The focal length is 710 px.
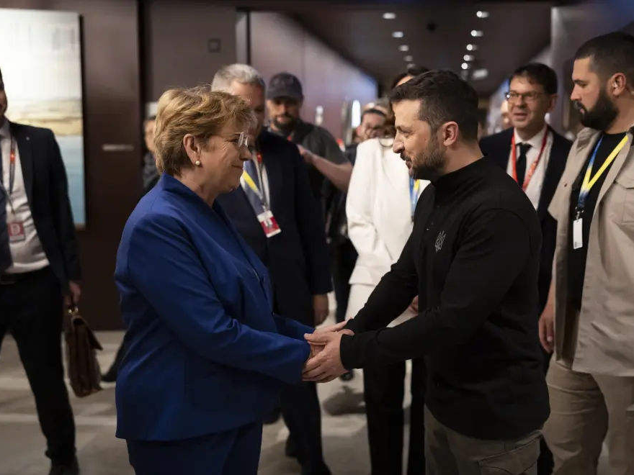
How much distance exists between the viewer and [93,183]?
5890 mm

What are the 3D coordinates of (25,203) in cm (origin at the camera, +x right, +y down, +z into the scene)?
(-120, -14, 293)

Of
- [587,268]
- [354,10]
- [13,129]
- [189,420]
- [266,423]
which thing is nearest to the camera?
[189,420]

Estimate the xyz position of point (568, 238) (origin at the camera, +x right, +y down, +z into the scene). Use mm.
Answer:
(906, 4, 2584)

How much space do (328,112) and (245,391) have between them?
10.2 m

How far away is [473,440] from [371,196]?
1.35 m

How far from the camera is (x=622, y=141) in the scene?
2.44 m

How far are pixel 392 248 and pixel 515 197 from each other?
114cm

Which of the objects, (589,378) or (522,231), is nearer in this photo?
(522,231)

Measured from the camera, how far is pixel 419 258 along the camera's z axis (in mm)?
1968

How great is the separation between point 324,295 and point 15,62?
169 centimetres

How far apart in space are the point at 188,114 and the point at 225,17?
4.61 m

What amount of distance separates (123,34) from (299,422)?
3.96 metres

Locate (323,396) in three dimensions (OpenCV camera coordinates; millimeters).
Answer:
(37, 970, 4337)

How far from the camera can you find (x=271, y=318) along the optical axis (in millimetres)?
1811

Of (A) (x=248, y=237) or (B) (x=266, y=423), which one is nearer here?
(A) (x=248, y=237)

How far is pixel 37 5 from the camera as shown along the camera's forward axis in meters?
4.93

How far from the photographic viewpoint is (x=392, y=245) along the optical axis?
2.88m

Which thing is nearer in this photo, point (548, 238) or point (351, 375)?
point (548, 238)

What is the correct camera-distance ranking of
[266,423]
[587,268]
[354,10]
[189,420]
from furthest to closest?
[354,10] → [266,423] → [587,268] → [189,420]

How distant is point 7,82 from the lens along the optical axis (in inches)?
111

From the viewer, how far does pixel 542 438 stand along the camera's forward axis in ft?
9.97

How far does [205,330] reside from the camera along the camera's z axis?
62.2 inches
